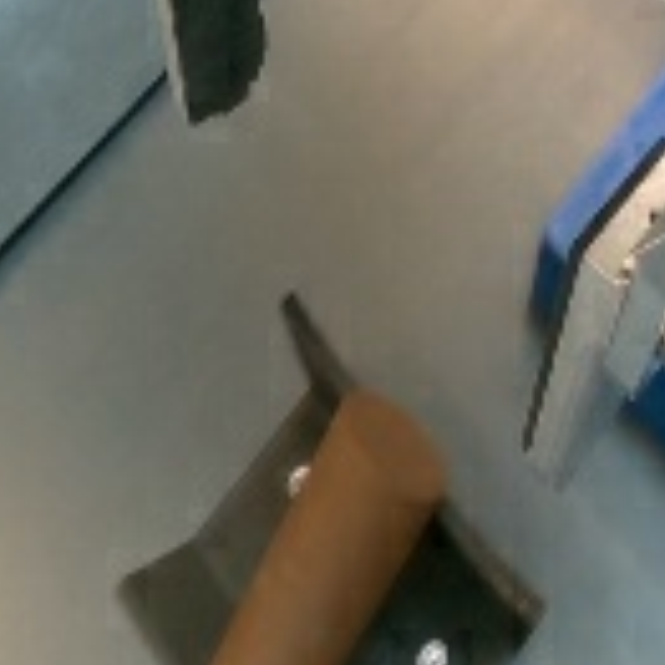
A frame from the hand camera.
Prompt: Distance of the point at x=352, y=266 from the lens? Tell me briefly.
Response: Maybe 36.8 centimeters.

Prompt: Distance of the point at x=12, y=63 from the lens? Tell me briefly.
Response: Maybe 38.0 centimeters.

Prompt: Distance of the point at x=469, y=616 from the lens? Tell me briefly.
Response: Maybe 30.8 centimeters.

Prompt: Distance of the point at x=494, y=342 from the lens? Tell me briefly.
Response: Maybe 34.8 centimeters.

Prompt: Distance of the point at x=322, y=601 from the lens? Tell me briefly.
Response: Maybe 25.4 centimeters.

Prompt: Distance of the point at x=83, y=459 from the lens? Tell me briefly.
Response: Maybe 35.9 centimeters.

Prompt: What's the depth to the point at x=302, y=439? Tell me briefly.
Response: About 34.0 centimeters from the camera.

